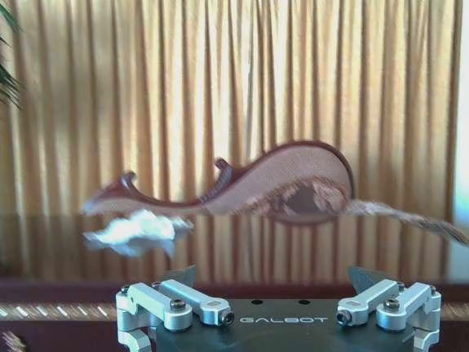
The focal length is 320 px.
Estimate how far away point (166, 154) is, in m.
2.42
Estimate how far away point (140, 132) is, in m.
2.40
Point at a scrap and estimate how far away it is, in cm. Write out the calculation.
Location: (131, 233)
Opposite edges: (84, 235), (188, 231)
Size in the image = sqrt((188 - 84)^2 + (235 - 231)^2) = 104 px
Actual size ≈ 17.1 cm
Distance from the camera = focal length * actual size / size in the image = 320 * 17.1 / 104 = 52.6 cm
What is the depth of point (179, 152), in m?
2.40
